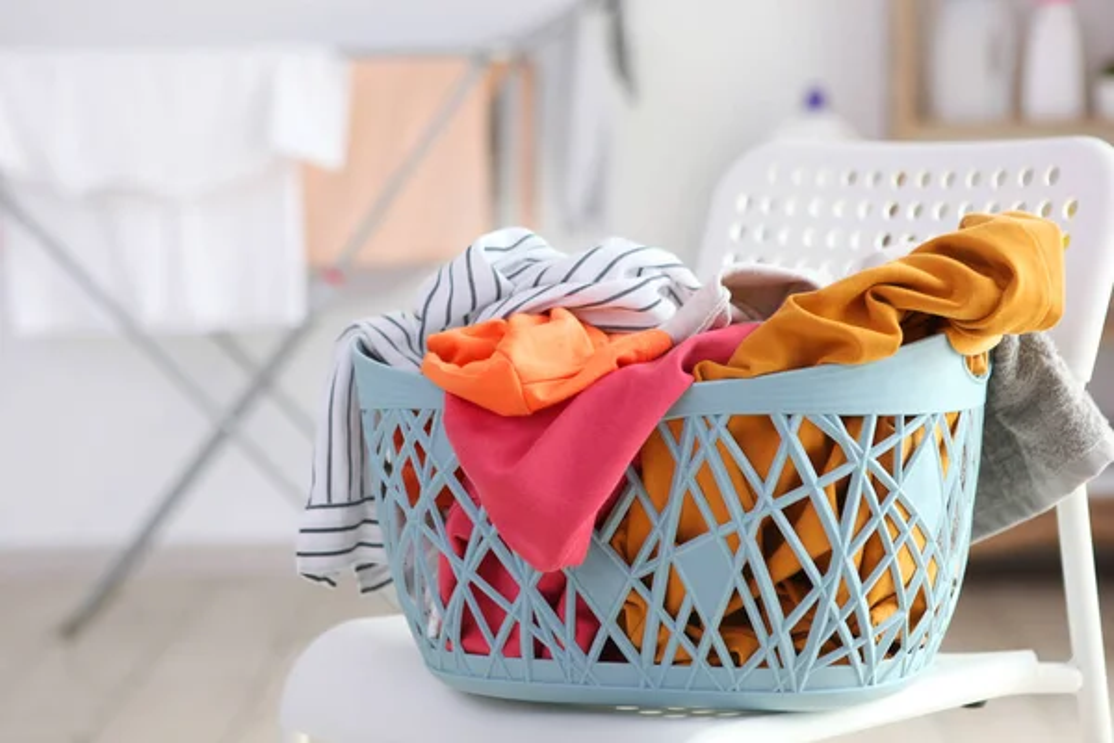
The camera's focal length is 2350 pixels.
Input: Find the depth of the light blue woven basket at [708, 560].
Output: Maybe 162.6 centimeters.
